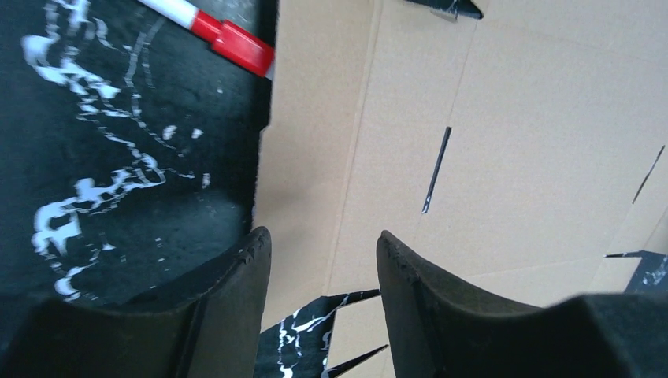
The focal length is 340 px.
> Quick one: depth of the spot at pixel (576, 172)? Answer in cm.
28
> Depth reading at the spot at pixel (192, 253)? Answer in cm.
18
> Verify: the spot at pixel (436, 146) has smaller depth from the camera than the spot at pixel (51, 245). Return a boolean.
False
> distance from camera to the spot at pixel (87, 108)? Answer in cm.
14
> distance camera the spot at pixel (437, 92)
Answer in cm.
20
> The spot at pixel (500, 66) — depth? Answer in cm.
20
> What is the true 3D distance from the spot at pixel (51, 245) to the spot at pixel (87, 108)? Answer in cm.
7
